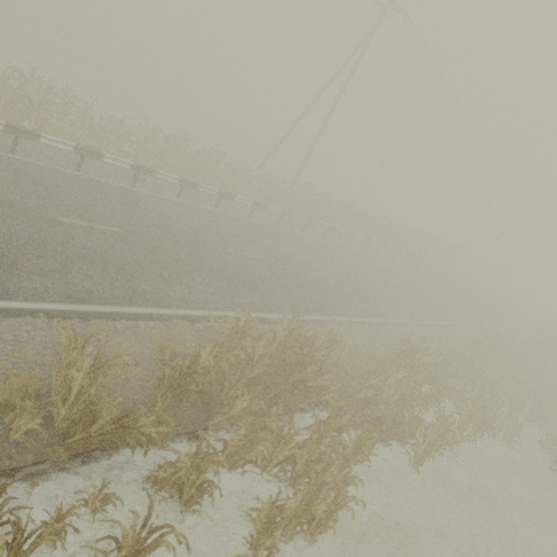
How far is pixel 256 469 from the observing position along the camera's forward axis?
10401 millimetres

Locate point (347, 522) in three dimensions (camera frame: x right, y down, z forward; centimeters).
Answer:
(158, 564, 1101)

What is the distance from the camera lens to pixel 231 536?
9.23 metres

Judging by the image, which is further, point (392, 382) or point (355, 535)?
point (392, 382)

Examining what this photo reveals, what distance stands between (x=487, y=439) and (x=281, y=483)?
434 inches

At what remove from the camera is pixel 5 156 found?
16.7m

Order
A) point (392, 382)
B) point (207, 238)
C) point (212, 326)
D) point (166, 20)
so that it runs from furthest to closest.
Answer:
point (166, 20)
point (207, 238)
point (392, 382)
point (212, 326)

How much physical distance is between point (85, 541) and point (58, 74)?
29928 mm

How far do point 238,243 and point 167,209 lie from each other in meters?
2.72

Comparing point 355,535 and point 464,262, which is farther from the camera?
point 464,262

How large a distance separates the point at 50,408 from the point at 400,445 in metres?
9.63

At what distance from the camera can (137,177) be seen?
20.4m

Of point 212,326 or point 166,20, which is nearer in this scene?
point 212,326

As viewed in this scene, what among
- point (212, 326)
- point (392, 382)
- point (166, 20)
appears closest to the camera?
point (212, 326)

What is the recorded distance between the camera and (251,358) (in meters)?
11.1

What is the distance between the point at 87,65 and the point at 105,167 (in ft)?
66.9

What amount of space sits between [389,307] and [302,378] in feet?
42.5
